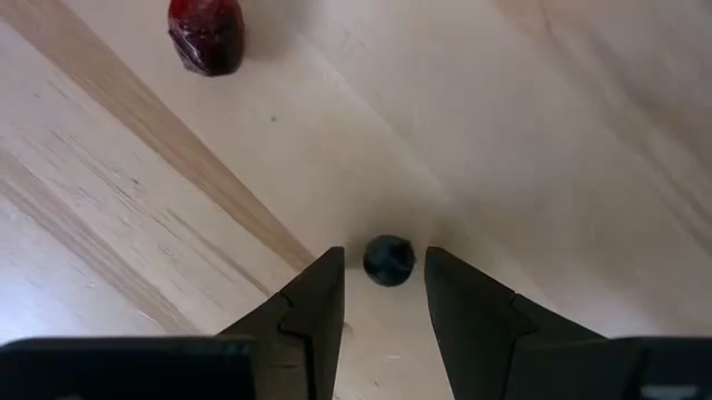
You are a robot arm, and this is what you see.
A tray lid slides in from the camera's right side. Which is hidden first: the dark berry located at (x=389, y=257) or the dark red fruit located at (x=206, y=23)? The dark berry.
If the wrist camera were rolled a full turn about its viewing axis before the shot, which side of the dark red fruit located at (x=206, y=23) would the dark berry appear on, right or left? Right.
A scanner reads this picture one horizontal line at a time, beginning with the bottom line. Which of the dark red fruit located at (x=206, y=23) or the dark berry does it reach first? The dark berry.
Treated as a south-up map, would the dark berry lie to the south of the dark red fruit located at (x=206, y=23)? No.
